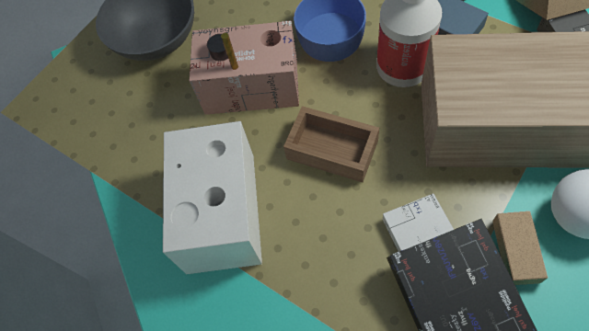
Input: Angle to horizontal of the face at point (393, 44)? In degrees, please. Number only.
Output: 90
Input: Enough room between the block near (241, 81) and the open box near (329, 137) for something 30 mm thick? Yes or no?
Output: no
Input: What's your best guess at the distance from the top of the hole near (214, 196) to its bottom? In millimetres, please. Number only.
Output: 35
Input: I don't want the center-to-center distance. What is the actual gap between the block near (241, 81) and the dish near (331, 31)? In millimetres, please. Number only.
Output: 11
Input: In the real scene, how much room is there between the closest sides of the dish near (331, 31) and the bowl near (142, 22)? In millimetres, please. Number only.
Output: 125
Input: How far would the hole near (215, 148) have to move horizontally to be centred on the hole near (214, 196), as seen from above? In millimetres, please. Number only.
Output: 52
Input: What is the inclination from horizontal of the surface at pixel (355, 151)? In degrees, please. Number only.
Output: 0
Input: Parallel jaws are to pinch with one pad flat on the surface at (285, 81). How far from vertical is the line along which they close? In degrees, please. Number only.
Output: 90
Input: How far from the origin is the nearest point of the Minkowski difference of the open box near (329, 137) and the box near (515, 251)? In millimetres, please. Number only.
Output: 139
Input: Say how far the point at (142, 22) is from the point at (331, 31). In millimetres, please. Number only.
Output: 256
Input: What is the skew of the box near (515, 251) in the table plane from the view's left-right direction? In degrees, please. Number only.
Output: 87
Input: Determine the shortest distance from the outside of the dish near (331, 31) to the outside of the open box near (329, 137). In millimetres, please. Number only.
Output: 83
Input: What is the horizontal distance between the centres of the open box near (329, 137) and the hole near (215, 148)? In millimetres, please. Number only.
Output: 119
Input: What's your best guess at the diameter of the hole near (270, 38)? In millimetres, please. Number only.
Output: 23
